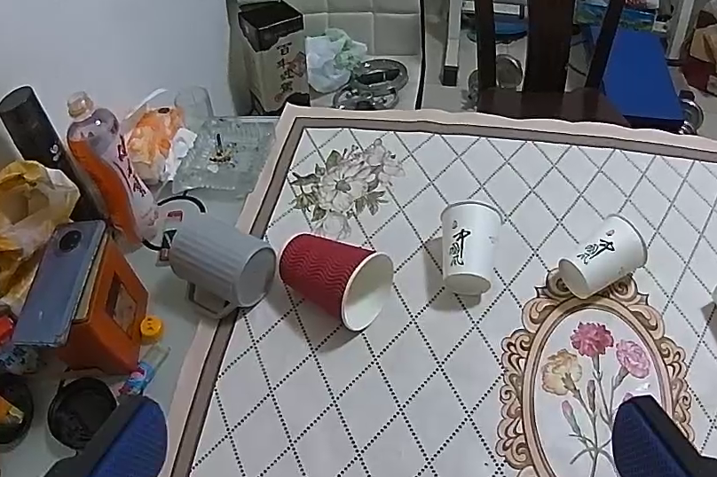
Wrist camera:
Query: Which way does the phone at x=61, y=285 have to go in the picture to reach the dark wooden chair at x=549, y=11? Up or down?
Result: up
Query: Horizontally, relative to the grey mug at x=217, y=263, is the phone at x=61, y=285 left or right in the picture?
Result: left
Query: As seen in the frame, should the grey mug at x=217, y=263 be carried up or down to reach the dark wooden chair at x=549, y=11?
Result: up
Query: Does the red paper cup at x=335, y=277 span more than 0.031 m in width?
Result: yes
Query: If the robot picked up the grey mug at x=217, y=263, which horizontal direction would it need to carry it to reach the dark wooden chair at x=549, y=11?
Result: right
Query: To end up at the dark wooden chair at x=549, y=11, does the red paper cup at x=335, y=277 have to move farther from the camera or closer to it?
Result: farther
